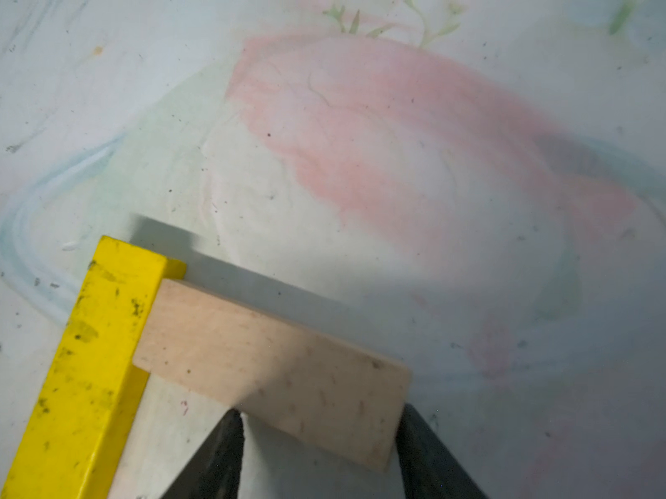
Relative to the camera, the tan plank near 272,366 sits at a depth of 3.3 inches.
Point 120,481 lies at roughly 3.9 inches from the camera.
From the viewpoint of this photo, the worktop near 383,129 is 4.8 inches away.
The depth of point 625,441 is 3.8 inches.
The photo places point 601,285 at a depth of 4.2 inches.
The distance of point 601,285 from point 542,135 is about 2.2 inches.
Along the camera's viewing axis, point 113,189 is 4.8 inches out.
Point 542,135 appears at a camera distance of 4.7 inches.
